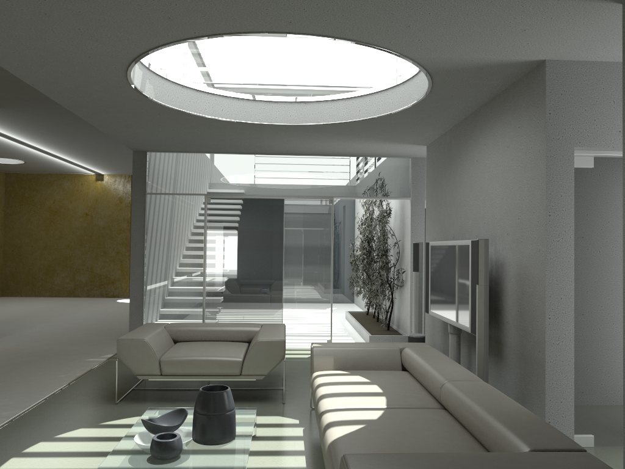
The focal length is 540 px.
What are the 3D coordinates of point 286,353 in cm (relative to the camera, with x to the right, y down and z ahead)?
(-34, 156, 712)

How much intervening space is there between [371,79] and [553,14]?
2213mm

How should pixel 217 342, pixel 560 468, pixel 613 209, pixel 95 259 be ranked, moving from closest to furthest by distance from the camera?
pixel 560 468
pixel 613 209
pixel 217 342
pixel 95 259

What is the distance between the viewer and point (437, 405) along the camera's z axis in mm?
3375

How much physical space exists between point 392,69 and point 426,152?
8.76 feet

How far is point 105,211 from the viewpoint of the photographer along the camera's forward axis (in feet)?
47.5

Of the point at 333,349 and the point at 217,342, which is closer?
the point at 333,349

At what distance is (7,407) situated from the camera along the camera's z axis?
460cm

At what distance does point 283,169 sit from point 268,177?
0.23m

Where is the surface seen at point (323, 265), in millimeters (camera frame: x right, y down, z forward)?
(149, 439, 7552)

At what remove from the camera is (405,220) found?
800 cm

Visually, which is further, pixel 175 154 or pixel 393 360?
pixel 175 154

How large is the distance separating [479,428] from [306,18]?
7.85 feet

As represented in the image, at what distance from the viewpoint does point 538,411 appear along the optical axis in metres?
3.76

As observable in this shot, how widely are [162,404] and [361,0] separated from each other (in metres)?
3.66

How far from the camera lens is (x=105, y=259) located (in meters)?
14.5

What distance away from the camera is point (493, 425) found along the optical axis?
99.4 inches

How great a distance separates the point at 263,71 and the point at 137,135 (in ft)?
7.58

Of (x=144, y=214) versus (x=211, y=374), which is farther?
(x=144, y=214)

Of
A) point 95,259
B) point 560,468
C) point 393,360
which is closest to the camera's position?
point 560,468

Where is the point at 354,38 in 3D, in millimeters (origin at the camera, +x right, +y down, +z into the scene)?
(267, -1229, 3402)

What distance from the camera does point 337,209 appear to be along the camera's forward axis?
542 inches

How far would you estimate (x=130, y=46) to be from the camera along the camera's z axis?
3.59m
